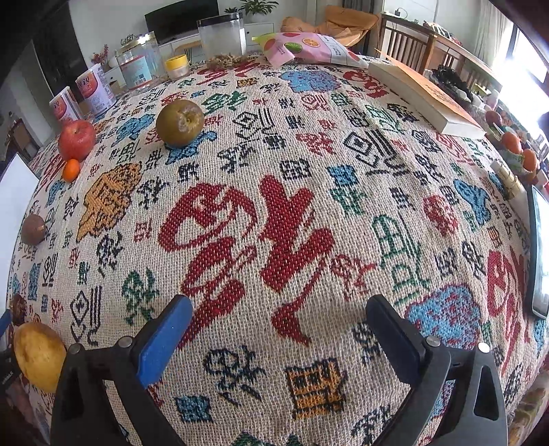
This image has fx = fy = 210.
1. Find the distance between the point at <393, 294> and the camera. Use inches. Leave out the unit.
4.5
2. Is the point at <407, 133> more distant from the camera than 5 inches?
Yes
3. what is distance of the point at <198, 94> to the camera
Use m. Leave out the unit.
0.245
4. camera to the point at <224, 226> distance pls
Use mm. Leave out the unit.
142
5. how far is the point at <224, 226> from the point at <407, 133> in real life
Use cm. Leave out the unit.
22.4
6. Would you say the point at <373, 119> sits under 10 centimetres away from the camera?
No
